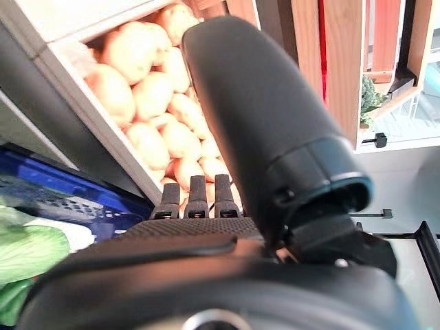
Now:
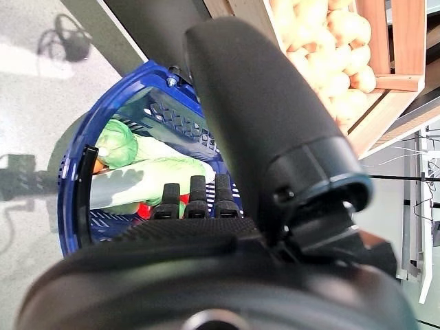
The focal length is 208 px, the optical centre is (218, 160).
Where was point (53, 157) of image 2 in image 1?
out of view
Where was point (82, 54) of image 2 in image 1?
out of view
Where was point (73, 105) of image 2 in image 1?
out of view
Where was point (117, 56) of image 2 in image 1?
out of view
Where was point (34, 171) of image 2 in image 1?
out of view
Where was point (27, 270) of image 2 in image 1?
out of view
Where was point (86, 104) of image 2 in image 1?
out of view
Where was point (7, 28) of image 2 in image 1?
out of view
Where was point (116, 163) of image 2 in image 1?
out of view
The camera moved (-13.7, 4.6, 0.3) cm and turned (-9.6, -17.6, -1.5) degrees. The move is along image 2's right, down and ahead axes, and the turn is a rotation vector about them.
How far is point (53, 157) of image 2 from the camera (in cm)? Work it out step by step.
Match in image 1: out of view, so can't triangulate
Estimated depth ≈ 46.1 cm
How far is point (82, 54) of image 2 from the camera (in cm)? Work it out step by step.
Match in image 1: out of view, so can't triangulate
Estimated depth ≈ 49.9 cm
